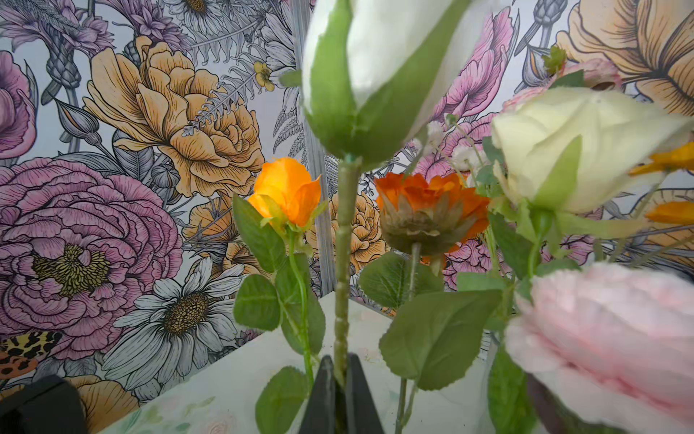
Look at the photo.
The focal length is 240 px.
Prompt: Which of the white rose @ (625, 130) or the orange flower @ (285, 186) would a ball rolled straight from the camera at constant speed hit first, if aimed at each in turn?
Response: the white rose

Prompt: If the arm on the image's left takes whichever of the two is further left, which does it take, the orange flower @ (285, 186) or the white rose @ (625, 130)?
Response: the orange flower

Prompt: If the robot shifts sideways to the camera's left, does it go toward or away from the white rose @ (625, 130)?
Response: away from

